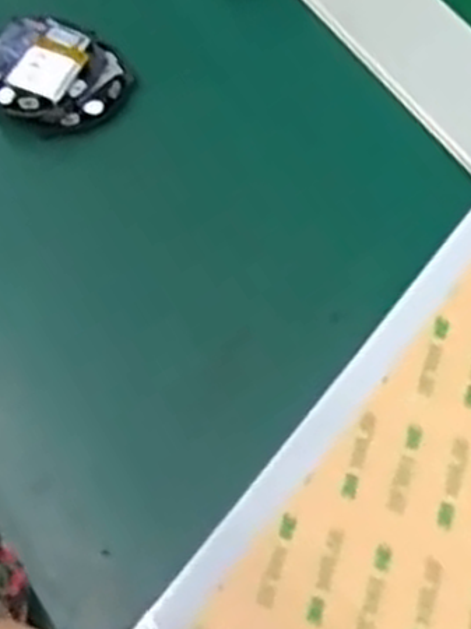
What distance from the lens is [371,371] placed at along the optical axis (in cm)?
33.4

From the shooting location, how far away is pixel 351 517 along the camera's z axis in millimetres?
316

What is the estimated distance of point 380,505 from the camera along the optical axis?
0.318 m

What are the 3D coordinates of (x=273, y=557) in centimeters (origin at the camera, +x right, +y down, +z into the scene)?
(1.0, 6.4, 31.0)

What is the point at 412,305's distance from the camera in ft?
1.130

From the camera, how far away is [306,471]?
0.323 metres

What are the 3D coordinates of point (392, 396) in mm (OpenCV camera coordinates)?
(45, 23, 331)

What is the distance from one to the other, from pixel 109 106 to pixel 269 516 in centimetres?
15.5

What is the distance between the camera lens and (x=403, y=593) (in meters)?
0.306

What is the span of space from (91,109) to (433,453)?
0.162 m

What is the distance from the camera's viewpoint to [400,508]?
1.041ft

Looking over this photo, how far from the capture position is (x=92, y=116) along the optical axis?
381 millimetres

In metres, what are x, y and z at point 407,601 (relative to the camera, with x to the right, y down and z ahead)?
(0.044, 0.074, 0.305)

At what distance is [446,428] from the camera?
328mm
